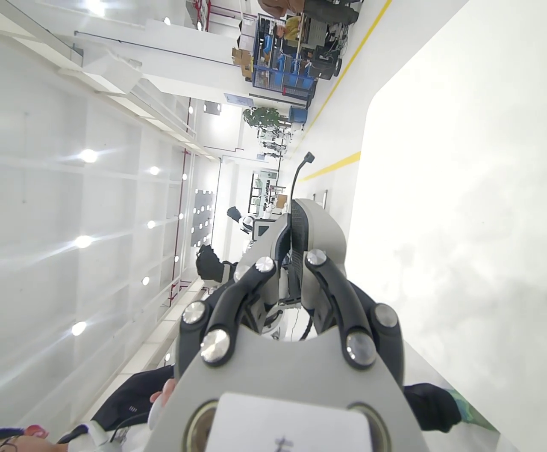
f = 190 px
Operator: What distance separates the point at [135, 61] from the camera? A rough figure will do.
Robot: Roughly 4.1 metres from the viewpoint.
Operator: How far off is the point at [210, 79] from whoever took this picture? A rough figure will do.
Robot: Somewhere near 4.5 metres.
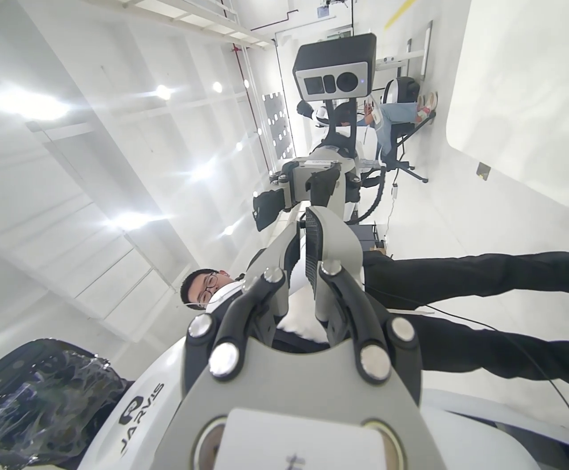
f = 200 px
Operator: What distance separates the point at [157, 108] from the camera? A rough figure will do.
Robot: Roughly 3.0 metres from the viewpoint.
Operator: How far off is the point at [238, 185] from whoever took this picture? A rough figure will do.
Robot: Somewhere near 4.6 metres.
